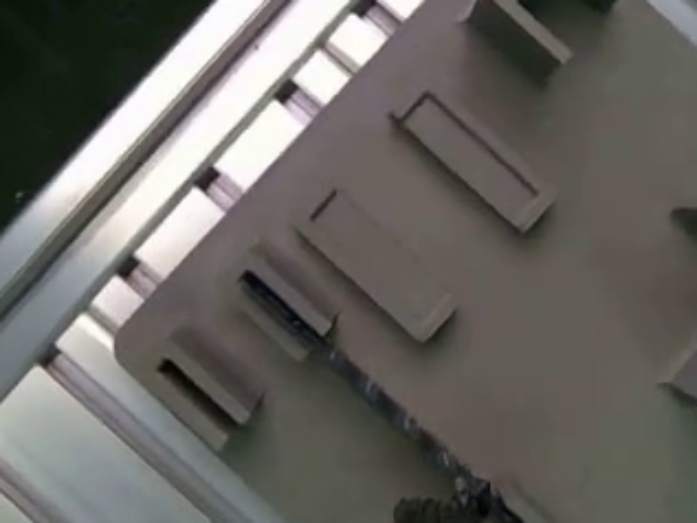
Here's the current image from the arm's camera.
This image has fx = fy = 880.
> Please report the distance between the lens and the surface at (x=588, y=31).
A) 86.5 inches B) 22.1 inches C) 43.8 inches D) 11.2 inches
D
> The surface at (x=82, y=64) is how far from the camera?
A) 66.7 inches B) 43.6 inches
B
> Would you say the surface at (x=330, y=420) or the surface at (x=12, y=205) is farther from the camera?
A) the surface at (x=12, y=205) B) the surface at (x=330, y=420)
A
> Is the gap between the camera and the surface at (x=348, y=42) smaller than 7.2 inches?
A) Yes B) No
B
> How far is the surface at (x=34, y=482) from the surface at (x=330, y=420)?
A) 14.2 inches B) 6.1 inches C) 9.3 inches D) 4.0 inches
D
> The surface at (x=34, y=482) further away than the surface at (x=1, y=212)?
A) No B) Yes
A
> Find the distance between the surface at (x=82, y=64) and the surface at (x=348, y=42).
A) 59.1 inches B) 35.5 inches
B
